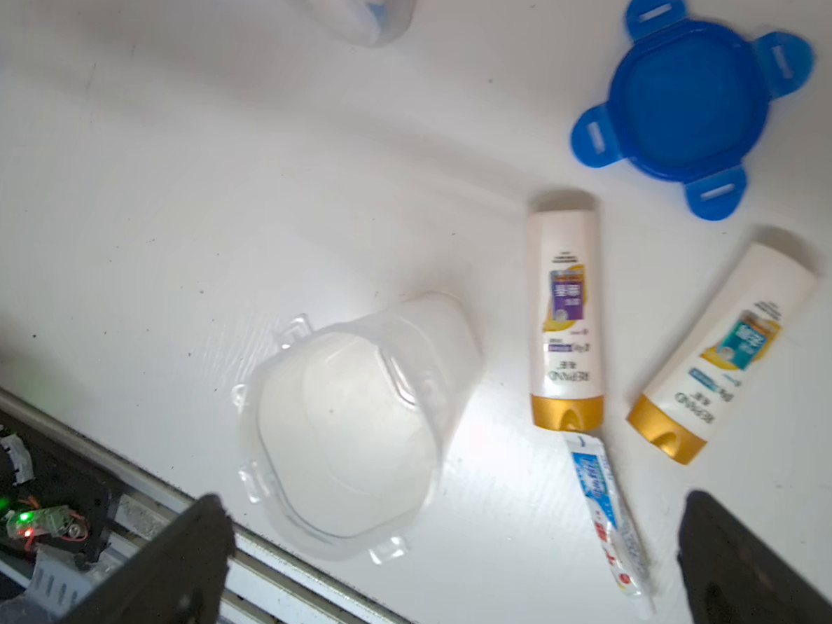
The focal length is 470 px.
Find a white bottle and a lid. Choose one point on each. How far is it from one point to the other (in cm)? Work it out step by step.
White bottle: pixel (677, 415), depth ≈ 26.2 cm
Lid: pixel (696, 85), depth ≈ 27.1 cm
Gap across the image ≈ 17.5 cm
Depth gap = 27.1 − 26.2 = 0.9 cm
Straight-line distance = √(gap across the image² + depth gap²) = √(17.5² + 0.9²) = 17.5 cm
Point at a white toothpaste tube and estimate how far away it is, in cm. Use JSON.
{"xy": [612, 520], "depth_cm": 28.1}
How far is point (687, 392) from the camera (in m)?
0.262
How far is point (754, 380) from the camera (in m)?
0.273
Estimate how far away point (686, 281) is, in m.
0.279
